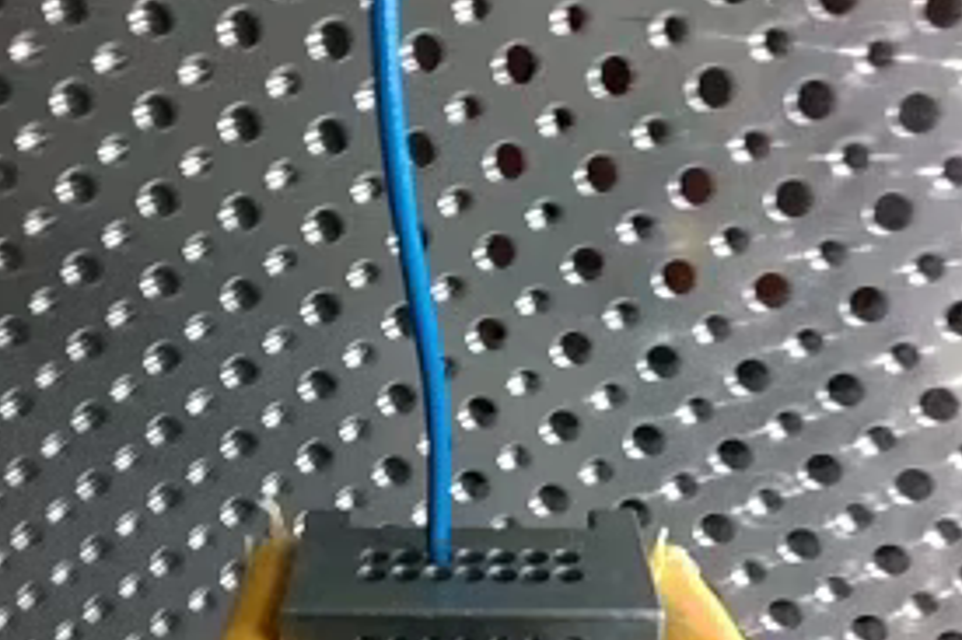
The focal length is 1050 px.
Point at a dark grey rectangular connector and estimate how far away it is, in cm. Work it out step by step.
Location: (540, 606)
Edges: (285, 601), (659, 601)
Apparent size = 659 - 285 = 374 px
Actual size ≈ 4.0 cm
Depth = focal length · actual size / apparent size = 1050 · 4.0 / 374 = 11.2 cm
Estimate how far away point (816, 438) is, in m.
0.242
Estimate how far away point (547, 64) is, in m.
0.220
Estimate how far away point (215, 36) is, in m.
0.229
